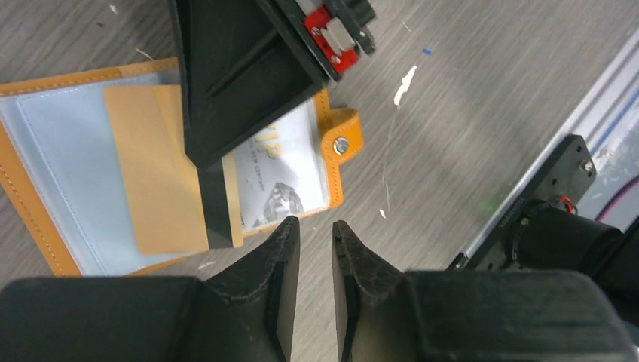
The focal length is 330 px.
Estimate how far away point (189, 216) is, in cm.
16.6
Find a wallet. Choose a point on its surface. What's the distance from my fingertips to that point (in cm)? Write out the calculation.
Where the fingertips would meet: pixel (314, 222), depth ≈ 14.9 cm
Wallet: pixel (114, 197), depth ≈ 15.3 cm
Ahead = object depth − fingertip depth = 15.3 − 14.9 = 0.4 cm
Right of the fingertips ≈ -9.5 cm
Down from the fingertips ≈ -1.1 cm
Distance = √(ahead² + right² + down²) = √(0.4² + (-9.5)² + (-1.1)²) = 9.6 cm
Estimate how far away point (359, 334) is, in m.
0.058
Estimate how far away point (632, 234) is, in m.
0.232
